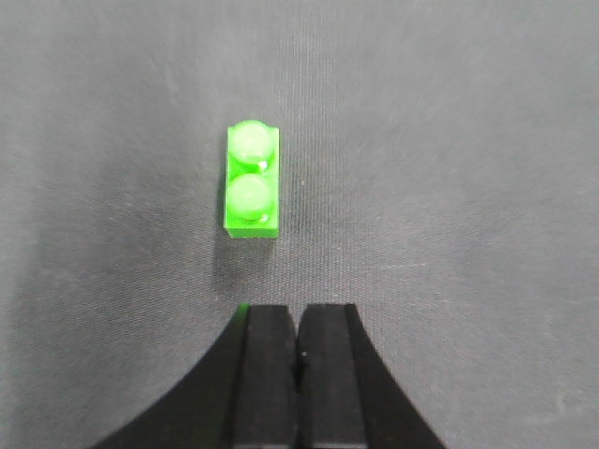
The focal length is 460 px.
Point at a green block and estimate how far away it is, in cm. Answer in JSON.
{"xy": [253, 140], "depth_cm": 24.5}
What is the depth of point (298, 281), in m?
0.277
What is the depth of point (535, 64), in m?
0.327
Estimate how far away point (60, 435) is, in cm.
25.2
